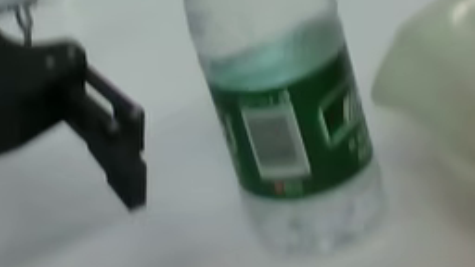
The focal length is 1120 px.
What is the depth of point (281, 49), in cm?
43.0
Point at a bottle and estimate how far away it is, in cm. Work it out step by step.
Position in the image: (281, 65)
Edges: (199, 62), (341, 23)
Apparent span = √((341 - 199)² + (62 - 23)²) = 147 px
True span ≈ 5.8 cm
Depth = focal length · true span / apparent span = 1120 · 5.8 / 147 = 44.2 cm
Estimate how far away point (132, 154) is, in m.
0.42
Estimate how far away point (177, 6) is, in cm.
77.3
